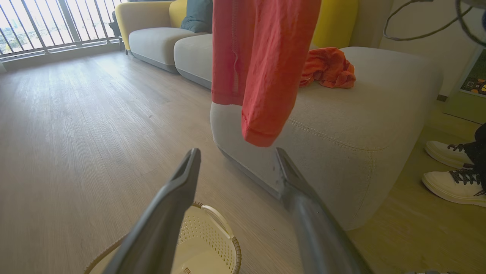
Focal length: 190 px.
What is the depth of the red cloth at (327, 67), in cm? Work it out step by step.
Actual size ~ 10.2 cm
Endpoints: (327, 86), (328, 47)
Apparent size = sqrt((328 - 327)**2 + (86 - 47)**2) = 39 px
Distance = focal length * actual size / apparent size = 190 * 10.2 / 39 = 49.7 cm
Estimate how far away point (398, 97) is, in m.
0.494
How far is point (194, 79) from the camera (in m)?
1.540
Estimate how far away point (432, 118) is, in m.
1.130
